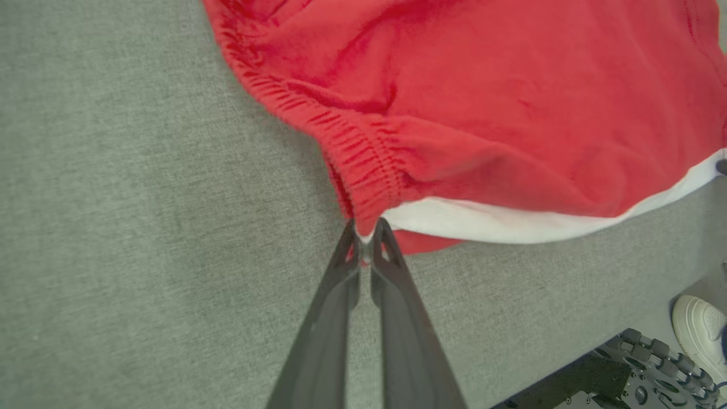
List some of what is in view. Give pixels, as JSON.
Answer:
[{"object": "white shoe", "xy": [699, 326]}]

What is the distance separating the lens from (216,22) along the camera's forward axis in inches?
4.20

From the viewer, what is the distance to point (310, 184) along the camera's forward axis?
0.366 feet

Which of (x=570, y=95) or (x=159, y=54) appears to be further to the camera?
(x=570, y=95)

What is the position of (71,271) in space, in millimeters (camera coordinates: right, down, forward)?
(-102, 26, 92)

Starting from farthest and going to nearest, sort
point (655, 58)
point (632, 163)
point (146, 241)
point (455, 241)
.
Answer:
1. point (655, 58)
2. point (632, 163)
3. point (455, 241)
4. point (146, 241)

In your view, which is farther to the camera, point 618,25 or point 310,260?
point 618,25

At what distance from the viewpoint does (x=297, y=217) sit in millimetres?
109

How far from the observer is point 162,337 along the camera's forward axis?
0.318 feet

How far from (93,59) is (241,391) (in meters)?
0.14

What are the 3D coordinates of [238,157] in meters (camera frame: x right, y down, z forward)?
(-0.048, -0.015, 0.107)

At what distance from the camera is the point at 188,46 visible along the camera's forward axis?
110 millimetres

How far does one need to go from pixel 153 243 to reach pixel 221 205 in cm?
2.7

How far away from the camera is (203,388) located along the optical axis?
0.10m

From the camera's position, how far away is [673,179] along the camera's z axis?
0.483 feet

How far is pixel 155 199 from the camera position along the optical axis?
0.10 m

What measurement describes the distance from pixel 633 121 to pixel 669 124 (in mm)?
26

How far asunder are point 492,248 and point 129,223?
0.15 meters
